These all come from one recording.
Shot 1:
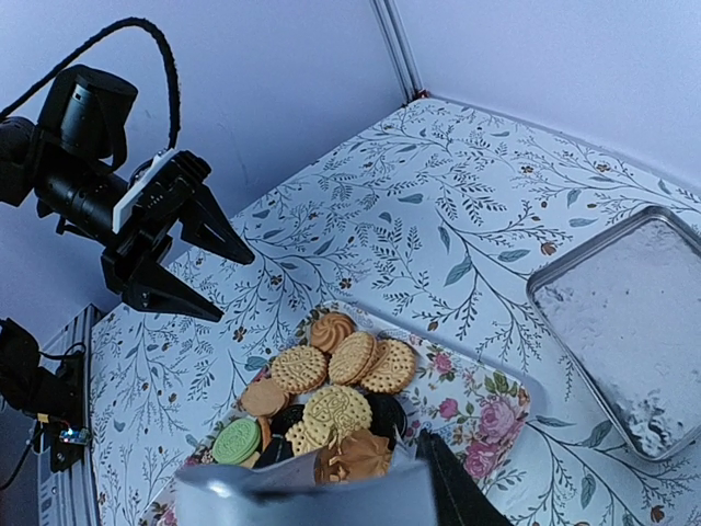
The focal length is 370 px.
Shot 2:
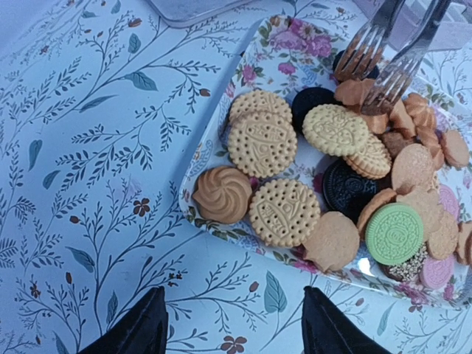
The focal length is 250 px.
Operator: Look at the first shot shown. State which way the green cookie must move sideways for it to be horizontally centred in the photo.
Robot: Right
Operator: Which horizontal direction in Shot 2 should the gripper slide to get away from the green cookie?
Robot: Left
